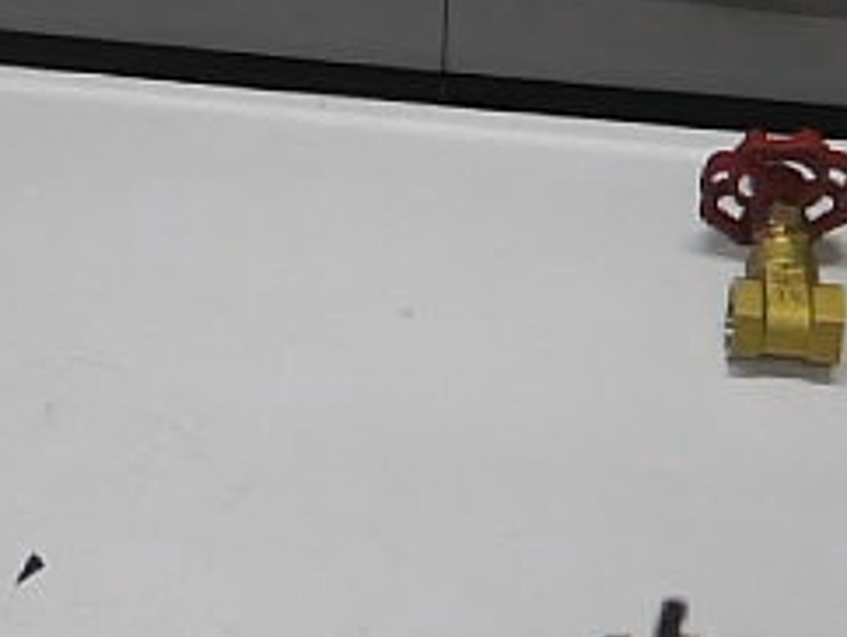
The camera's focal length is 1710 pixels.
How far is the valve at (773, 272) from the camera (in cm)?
54.9
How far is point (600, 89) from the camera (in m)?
0.61
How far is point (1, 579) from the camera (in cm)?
43.2
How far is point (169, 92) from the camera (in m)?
0.60
